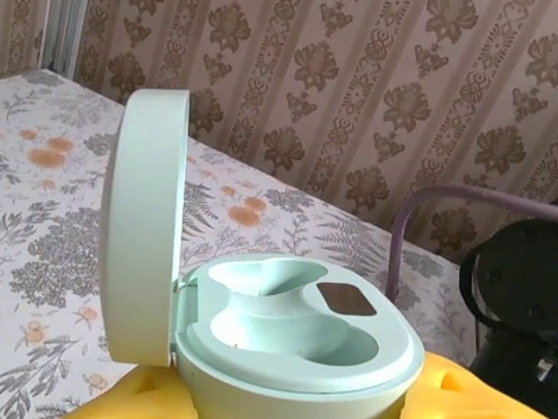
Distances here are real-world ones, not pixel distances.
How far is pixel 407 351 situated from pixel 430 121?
2.334ft

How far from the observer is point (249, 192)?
2.364 ft

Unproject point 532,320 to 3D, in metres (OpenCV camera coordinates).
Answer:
(0.124, 0.054, 0.264)

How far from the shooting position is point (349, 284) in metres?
0.104

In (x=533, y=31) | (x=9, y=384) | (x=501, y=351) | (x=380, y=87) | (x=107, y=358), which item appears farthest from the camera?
(x=380, y=87)

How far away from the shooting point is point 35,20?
32.00 inches

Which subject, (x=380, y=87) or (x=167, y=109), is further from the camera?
(x=380, y=87)

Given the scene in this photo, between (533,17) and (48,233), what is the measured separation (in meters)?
0.618

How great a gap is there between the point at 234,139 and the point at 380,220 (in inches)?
10.24

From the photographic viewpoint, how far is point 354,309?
0.094 m

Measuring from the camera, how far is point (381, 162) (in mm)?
795

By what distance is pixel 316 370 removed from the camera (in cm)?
7.3

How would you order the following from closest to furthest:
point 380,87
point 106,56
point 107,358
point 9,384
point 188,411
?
point 188,411 < point 9,384 < point 107,358 < point 380,87 < point 106,56

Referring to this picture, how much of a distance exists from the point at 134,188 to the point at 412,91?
0.718 metres

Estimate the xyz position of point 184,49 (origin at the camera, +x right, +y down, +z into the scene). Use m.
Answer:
(-0.144, -0.244, 0.821)

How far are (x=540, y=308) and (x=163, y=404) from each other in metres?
0.239

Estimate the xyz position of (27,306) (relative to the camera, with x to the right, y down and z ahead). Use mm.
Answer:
(-202, 78, 438)

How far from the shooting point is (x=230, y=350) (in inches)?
3.01

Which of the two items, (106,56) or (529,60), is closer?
(529,60)

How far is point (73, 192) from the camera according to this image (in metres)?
0.586

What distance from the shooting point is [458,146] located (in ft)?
2.467

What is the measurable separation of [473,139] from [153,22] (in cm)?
50.4

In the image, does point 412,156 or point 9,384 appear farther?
point 412,156
